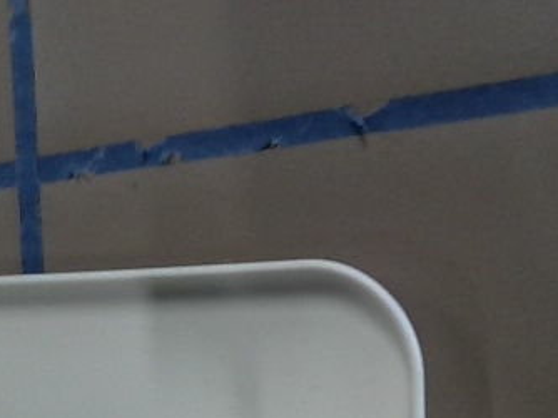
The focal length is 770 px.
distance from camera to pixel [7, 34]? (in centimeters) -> Approximately 30.7 cm.
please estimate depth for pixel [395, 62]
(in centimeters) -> 24.0 cm from the camera.
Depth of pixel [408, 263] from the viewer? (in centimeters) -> I'd say 23.1 cm.
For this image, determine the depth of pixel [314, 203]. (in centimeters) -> Around 24.7 cm.
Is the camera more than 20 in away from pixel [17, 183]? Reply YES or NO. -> NO
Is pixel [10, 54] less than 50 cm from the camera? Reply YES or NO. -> YES
